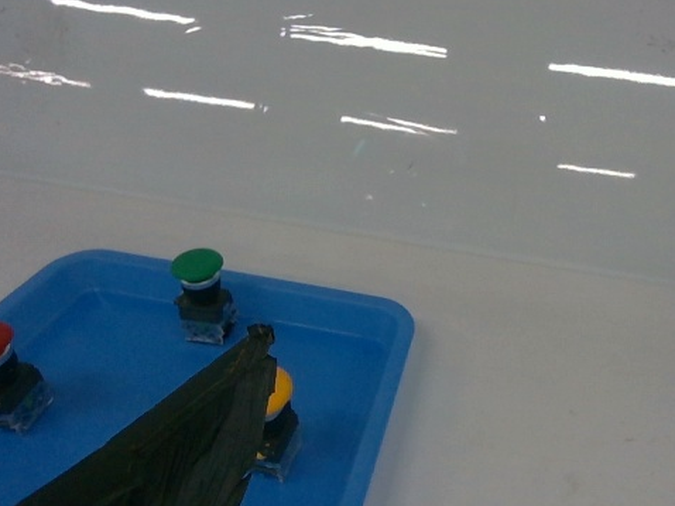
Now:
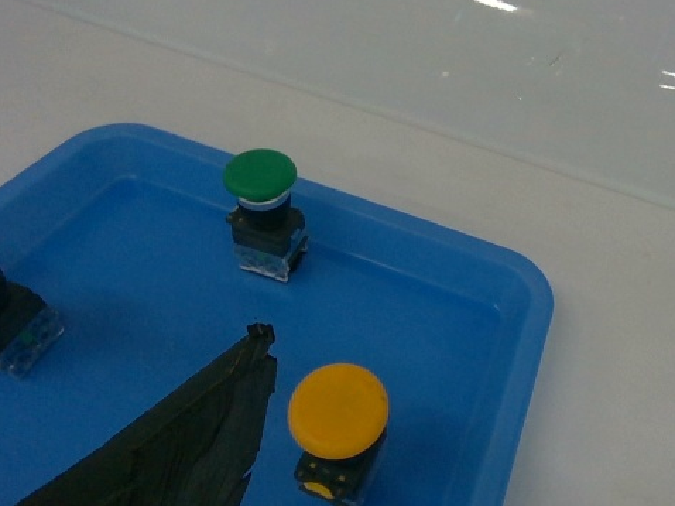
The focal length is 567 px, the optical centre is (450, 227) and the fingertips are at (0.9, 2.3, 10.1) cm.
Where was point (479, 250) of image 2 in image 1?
[361, 301]
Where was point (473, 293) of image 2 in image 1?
[360, 332]
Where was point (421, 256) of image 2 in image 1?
[320, 312]
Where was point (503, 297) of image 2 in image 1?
[381, 331]
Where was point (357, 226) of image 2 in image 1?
[272, 299]
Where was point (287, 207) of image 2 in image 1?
[218, 286]
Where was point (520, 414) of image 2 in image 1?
[390, 398]
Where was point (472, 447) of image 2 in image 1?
[359, 428]
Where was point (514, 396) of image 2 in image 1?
[385, 386]
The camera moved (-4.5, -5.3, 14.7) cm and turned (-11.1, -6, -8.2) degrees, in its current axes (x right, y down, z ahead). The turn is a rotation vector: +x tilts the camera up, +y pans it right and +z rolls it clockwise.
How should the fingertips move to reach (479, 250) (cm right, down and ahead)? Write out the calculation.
Match in image 1: (361, 301)
Lens distortion: small
Without the rotation = (361, 301) rotated by (11.1, 6, 8.2) degrees = (420, 182)
Disparity in y = 182 - 250 = -68 px
Pixels from centre = 182 - 227 = -45 px
Depth = (focal length * move down - pixels from centre * move ahead) / disparity = (567 * (-5.3) - (-45) * 14.7) / (-68) = (-3005.1 - (-661.5)) / (-68) = -2343.6 / (-68) = 34.5 cm
Right of the camera = (x - centre x) * depth / focal length = (479 - 450) * 34.5 / 567 = 1.8 cm
Down from the camera = (y - centre y) * depth / focal length = (250 - 227) * 34.5 / 567 = 1.4 cm
From the fingertips = (right, down, depth) - fingertips = (1.8, 1.4, 34.5) - (0.9, 2.3, 10.1) = (0.9, -0.9, 24.4) cm
Would closing now pinch that exact spot? no
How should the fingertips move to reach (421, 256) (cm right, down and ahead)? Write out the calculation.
Match in image 1: (320, 312)
Lens distortion: small
Without the rotation = (320, 312) rotated by (11.1, 6, 8.2) degrees = (379, 187)
Disparity in y = 187 - 256 = -69 px
Pixels from centre = 187 - 227 = -40 px
Depth = (focal length * move down - pixels from centre * move ahead) / disparity = (567 * (-5.3) - (-40) * 14.7) / (-69) = (-3005.1 - (-588)) / (-69) = -2417.1 / (-69) = 35.0 cm
Right of the camera = (x - centre x) * depth / focal length = (421 - 450) * 35.0 / 567 = -1.8 cm
Down from the camera = (y - centre y) * depth / focal length = (256 - 227) * 35.0 / 567 = 1.8 cm
From the fingertips = (right, down, depth) - fingertips = (-1.8, 1.8, 35.0) - (0.9, 2.3, 10.1) = (-2.7, -0.5, 24.9) cm
Would closing now pinch that exact spot? no
